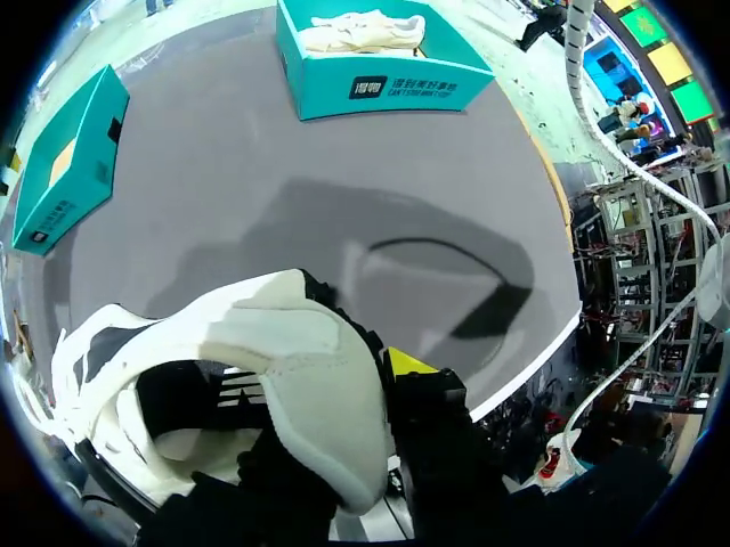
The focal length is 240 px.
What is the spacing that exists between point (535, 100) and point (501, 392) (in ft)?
10.483

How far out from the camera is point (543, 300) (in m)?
0.471

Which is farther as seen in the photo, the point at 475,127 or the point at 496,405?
the point at 475,127

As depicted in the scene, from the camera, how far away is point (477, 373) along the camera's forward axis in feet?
1.303

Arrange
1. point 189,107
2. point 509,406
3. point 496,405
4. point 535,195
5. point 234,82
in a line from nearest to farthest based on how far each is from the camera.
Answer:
point 189,107
point 234,82
point 496,405
point 535,195
point 509,406

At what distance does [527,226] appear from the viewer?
18.58 inches

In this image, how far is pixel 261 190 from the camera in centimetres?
32.5

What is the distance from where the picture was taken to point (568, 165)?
1902 millimetres

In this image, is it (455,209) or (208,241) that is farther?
(455,209)

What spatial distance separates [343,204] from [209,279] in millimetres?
231

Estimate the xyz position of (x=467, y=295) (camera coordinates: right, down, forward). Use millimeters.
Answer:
(171, 59, 402)

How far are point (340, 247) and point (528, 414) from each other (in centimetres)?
203.4

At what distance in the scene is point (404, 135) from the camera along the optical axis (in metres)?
0.401

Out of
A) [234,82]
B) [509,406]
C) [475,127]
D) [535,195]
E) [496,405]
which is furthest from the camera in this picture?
[509,406]

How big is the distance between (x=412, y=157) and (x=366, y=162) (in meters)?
0.087

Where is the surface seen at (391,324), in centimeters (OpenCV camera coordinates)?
(3.3, 9.4, 35.9)

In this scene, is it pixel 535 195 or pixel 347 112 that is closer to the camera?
pixel 347 112

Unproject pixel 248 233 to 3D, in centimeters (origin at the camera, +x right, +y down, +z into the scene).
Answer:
(-17.5, -4.2, 31.5)

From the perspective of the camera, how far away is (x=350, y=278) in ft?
1.146

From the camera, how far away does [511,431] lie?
1.210 m

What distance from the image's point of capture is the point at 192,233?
11.40 inches

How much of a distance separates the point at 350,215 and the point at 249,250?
6.23 inches

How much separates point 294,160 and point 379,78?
188 millimetres
